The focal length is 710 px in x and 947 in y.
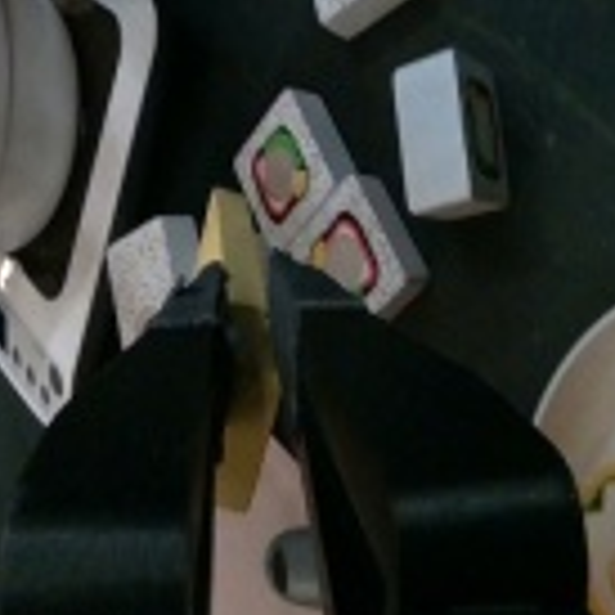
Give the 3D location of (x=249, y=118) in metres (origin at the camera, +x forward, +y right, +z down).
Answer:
(0.314, -0.026, -0.064)

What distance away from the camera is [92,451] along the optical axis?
3.12 inches

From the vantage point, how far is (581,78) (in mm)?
237

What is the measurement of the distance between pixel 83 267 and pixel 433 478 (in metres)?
0.287

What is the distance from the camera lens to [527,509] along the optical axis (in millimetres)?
77

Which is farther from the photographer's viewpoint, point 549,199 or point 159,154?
point 159,154

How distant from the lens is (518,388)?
9.85 inches

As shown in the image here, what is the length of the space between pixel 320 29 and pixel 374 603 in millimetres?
218

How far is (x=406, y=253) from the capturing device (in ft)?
0.854

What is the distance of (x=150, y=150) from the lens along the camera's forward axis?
34.0 cm

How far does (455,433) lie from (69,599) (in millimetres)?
44

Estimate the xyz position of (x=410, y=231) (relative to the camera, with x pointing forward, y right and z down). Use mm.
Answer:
(271, 38, -22)

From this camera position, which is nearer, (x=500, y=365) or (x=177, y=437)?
(x=177, y=437)

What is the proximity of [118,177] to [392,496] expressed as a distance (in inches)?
10.64

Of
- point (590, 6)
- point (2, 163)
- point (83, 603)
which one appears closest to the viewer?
point (83, 603)

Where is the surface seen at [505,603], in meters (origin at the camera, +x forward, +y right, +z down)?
(0.077, 0.020, 0.022)

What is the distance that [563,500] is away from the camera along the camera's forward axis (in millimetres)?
78

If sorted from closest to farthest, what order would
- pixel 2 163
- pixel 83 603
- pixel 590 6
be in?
1. pixel 83 603
2. pixel 590 6
3. pixel 2 163

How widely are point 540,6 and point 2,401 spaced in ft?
1.134

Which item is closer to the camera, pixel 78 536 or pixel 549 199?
pixel 78 536

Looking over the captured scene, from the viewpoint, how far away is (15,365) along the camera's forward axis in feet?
1.231

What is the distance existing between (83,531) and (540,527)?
46mm

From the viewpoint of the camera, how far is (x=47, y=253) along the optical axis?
0.360m
